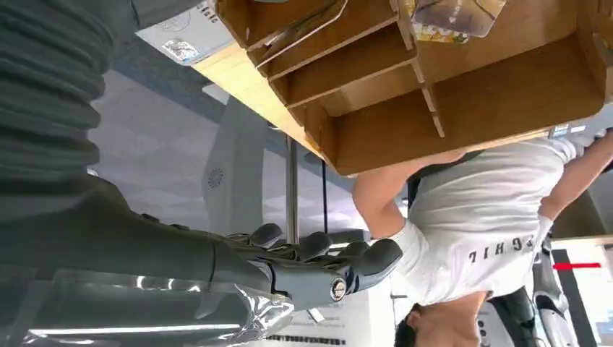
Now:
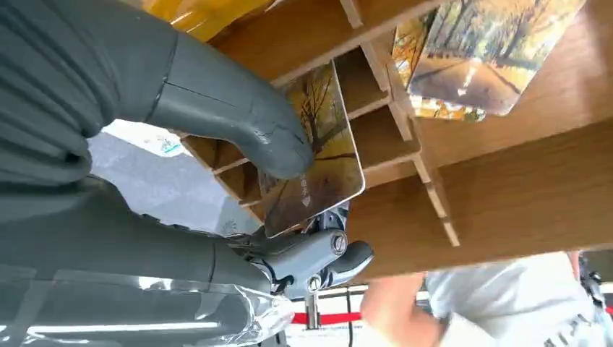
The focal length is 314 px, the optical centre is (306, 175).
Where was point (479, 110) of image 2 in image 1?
[464, 34]
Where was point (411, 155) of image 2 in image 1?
[410, 59]
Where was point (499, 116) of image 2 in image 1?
[480, 38]
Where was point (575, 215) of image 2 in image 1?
[526, 109]
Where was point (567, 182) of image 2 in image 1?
[523, 87]
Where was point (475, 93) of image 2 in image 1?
[462, 20]
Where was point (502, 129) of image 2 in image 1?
[481, 50]
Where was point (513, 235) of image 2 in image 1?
[483, 127]
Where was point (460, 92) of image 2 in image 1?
[451, 19]
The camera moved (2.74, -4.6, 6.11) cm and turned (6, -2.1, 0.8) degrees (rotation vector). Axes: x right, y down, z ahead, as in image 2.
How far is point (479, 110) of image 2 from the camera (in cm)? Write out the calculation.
Match in image 1: (464, 34)
Lens distortion: small
With the camera's turn undone = (464, 34) rotated by (-6, 2.1, -0.8) degrees = (470, 67)
Parallax in y = 67 - 110 = -43 px
Pixels from centre = 67 - 175 = -108 px
Depth = (focal length * move down - pixels from centre * move ahead) / parallax = (314 * (-4.6) - (-108) * 6.11) / (-43) = (-1444.4 - (-659.88)) / (-43) = -784.52 / (-43) = 18.2 cm
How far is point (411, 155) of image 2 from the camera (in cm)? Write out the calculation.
Match in image 1: (410, 59)
Lens distortion: small
With the camera's turn undone = (410, 59) rotated by (-6, 2.1, -0.8) degrees = (418, 92)
Parallax in y = 92 - 155 = -63 px
Pixels from centre = 92 - 175 = -83 px
Depth = (focal length * move down - pixels from centre * move ahead) / parallax = (314 * (-4.6) - (-83) * 6.11) / (-63) = (-1444.4 - (-507.13)) / (-63) = -937.27 / (-63) = 14.9 cm
